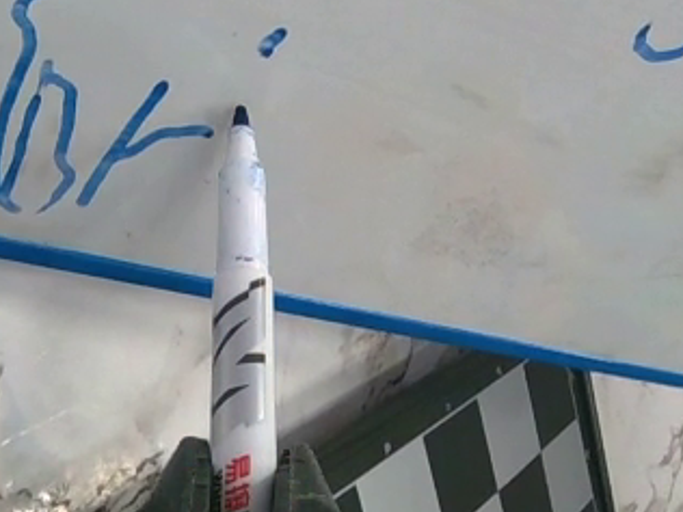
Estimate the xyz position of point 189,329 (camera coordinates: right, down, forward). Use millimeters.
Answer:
(-41, 20, 222)

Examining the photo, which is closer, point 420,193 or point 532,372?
point 420,193

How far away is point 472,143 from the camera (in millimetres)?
173

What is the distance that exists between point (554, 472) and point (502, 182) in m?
0.18

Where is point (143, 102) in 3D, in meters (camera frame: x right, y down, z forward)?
(-0.034, -0.026, 0.147)

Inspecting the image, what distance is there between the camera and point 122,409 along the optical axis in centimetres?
20.2

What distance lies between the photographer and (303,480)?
11.2 cm

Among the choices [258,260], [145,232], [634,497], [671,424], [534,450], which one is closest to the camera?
[258,260]

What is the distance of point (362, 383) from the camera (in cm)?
27.5

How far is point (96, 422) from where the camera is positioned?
196mm

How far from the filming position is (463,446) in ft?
0.92

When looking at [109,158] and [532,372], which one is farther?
[532,372]

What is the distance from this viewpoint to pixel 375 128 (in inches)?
6.43

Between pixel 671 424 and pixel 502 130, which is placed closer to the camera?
pixel 502 130

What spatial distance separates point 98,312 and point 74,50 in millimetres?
81

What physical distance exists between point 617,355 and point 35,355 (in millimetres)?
163

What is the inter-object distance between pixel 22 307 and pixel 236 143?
0.07m

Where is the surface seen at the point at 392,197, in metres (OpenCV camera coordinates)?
(0.010, -0.012, 0.178)

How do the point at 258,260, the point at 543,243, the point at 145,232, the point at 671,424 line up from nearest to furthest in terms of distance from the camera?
the point at 258,260, the point at 145,232, the point at 543,243, the point at 671,424

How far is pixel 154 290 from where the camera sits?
8.46 inches

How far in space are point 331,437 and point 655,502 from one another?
11.64 inches

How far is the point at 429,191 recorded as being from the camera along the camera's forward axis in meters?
0.18

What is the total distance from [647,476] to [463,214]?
0.33 metres
